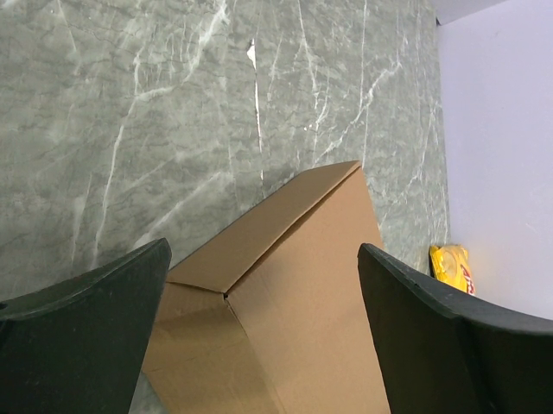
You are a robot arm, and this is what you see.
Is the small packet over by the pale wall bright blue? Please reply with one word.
Yellow

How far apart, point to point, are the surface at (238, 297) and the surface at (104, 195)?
0.097 m

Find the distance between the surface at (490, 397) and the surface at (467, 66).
0.860 m

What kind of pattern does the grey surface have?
It has a marble-like pattern with pale, branching veins.

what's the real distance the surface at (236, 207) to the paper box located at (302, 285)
0.087 m

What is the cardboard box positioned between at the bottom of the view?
The two dark gripper fingers

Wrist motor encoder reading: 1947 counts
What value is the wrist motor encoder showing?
1947 counts

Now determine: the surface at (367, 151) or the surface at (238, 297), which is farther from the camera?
the surface at (367, 151)

